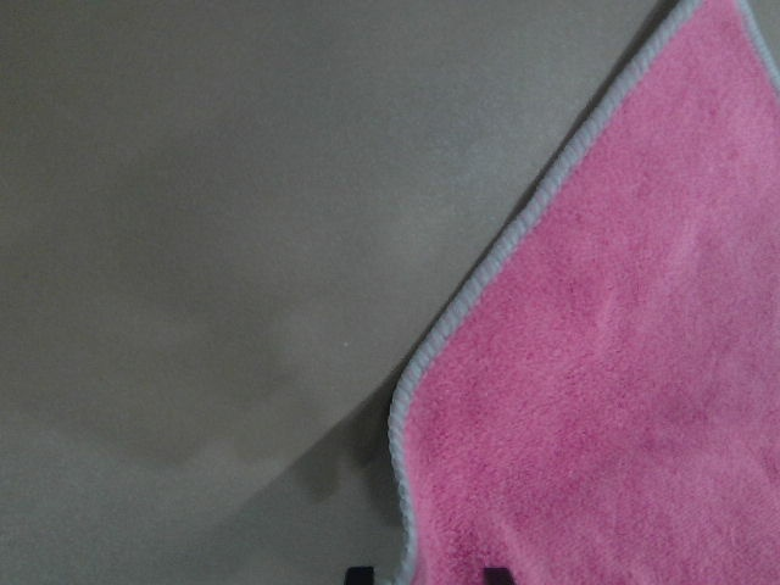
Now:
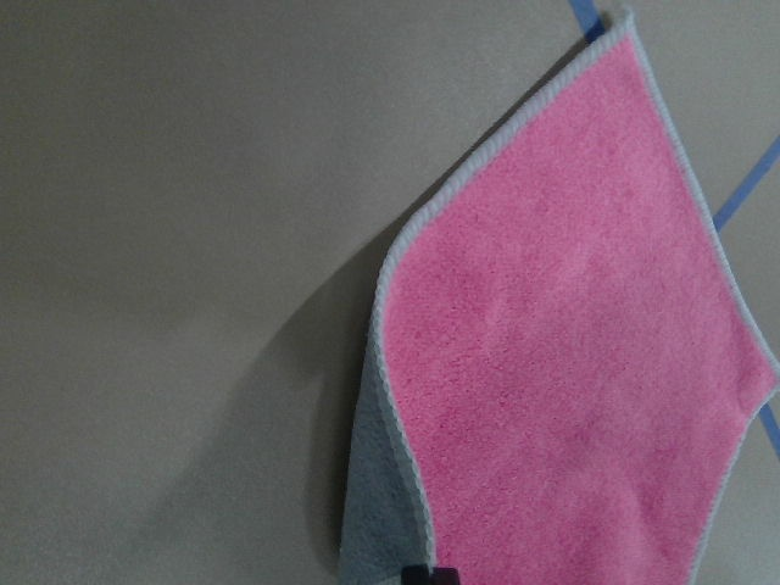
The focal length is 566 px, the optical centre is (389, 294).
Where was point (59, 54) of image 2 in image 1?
out of view
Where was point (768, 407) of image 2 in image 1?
out of view
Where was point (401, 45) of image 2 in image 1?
out of view
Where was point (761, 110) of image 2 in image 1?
out of view
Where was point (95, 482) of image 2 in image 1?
[33, 430]
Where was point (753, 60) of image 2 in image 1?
out of view
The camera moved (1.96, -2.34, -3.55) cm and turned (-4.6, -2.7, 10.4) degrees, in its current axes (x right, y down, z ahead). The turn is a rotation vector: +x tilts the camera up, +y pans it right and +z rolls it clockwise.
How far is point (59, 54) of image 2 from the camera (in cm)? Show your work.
In image 1: out of view, so can't triangulate
Estimated depth: about 15.4 cm
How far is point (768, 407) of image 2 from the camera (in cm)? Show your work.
In image 1: out of view, so can't triangulate
Estimated depth: about 35.7 cm
